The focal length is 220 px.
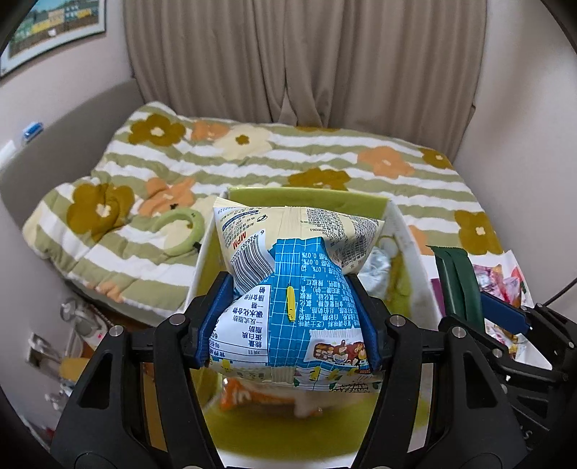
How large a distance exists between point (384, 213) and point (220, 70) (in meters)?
1.238

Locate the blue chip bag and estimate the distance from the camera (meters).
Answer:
(293, 292), 0.085 meters

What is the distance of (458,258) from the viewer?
0.441 feet

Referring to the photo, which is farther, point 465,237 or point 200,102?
point 200,102

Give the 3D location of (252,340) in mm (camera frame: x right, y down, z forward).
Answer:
(-14, 44, 73)

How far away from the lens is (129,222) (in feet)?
2.097

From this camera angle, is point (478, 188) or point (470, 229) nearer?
point (470, 229)

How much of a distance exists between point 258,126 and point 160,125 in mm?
513

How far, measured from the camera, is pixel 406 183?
0.865 meters

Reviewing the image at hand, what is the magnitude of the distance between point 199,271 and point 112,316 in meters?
1.143

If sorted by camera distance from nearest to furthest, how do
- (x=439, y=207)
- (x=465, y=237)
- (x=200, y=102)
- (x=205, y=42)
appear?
1. (x=465, y=237)
2. (x=439, y=207)
3. (x=205, y=42)
4. (x=200, y=102)

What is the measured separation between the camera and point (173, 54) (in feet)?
2.890

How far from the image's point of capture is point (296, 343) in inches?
2.88

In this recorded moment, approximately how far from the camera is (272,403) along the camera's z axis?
0.577 feet

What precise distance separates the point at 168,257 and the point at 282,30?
113.5 centimetres

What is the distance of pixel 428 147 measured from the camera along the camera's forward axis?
1211mm

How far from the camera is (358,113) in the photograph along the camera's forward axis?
1.147 meters

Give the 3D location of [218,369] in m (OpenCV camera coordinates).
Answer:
(-0.028, 0.059, 0.072)

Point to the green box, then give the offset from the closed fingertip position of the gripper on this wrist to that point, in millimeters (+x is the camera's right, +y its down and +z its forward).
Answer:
(400,224), offset (159, -31, 162)
